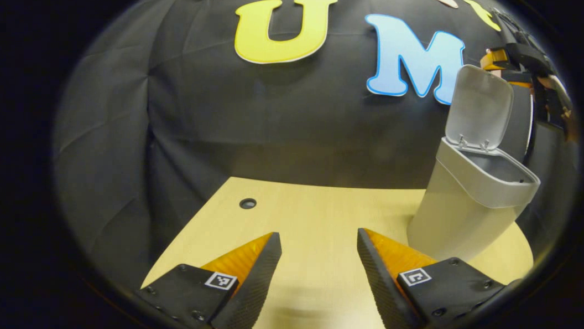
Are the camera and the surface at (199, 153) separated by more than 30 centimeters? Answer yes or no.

Yes.

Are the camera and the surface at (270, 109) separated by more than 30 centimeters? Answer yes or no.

Yes.

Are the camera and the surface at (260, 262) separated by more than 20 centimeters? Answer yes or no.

No.

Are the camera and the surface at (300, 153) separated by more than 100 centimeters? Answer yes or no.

No.

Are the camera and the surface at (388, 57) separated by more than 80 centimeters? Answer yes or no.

No.

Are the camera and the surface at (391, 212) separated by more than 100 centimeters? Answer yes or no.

No.

